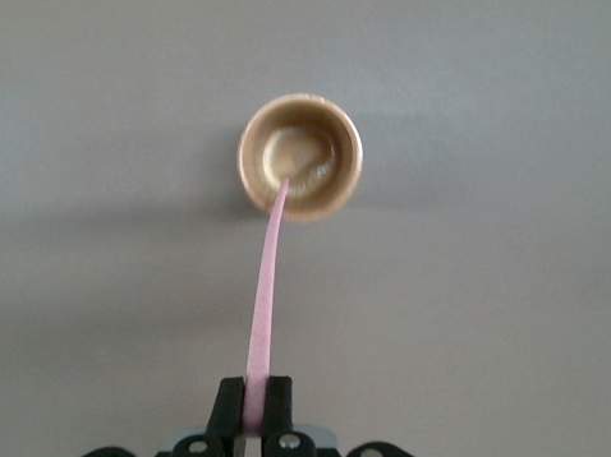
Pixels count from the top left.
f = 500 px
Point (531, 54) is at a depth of seventeen inches.
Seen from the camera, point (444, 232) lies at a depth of eighteen inches.
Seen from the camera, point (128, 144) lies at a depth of seventeen inches.
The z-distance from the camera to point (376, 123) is seventeen inches.
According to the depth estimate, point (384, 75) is seventeen inches from the camera.
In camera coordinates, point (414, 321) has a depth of eighteen inches.
